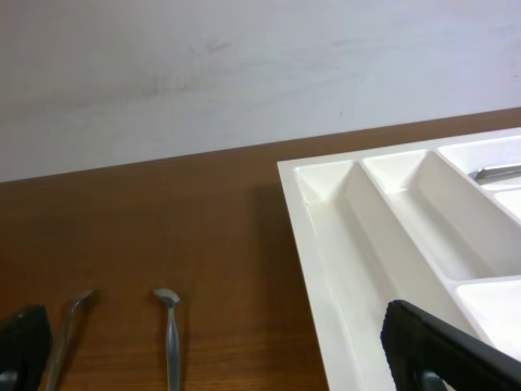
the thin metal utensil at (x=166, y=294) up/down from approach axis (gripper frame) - 15.8 cm down
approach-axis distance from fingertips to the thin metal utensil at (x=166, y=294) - 18.8 cm
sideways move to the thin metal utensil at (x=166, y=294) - 5.0 cm to the left
